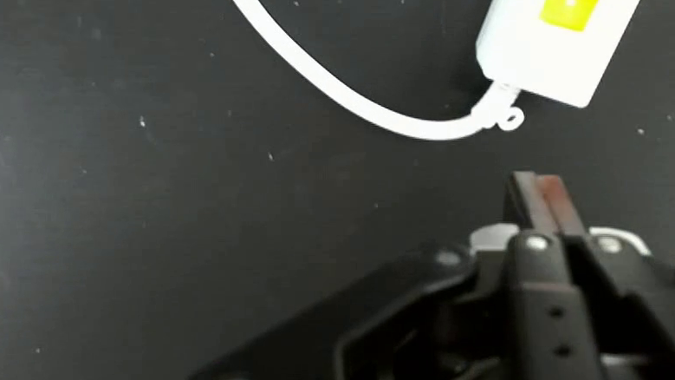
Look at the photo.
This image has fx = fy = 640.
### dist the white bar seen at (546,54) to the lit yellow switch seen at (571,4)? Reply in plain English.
About 2.3 centimeters apart.

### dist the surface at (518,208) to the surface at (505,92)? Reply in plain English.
About 14.8 centimeters apart.

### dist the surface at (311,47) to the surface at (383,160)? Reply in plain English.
About 7.1 centimeters apart.

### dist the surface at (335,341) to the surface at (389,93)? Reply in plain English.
About 22.7 centimeters apart.

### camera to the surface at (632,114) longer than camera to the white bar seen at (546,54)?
yes

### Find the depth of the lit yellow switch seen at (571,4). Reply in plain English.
Depth: 24.6 centimeters.

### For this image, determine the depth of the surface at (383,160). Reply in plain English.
About 33.4 centimeters.

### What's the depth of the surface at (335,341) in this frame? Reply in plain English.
Its depth is about 9.9 centimeters.

